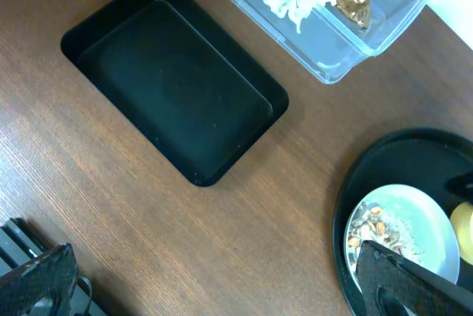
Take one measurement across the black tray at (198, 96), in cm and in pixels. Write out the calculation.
True size ≈ 19.1 cm
Edges: (129, 119), (221, 27)
Size in the image = √((221 − 129)² + (119 − 27)²) = 130 px
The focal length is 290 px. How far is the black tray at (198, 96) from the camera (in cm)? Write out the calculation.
Depth = focal length × true size ÷ size in the image = 290 × 19.1 ÷ 130 = 42.6 cm
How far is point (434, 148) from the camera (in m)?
0.479
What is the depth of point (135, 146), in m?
0.391
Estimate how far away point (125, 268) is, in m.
0.360
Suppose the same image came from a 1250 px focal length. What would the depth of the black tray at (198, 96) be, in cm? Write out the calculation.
Depth = focal length × true size ÷ size in the image = 1250 × 19.1 ÷ 130 = 183.7 cm
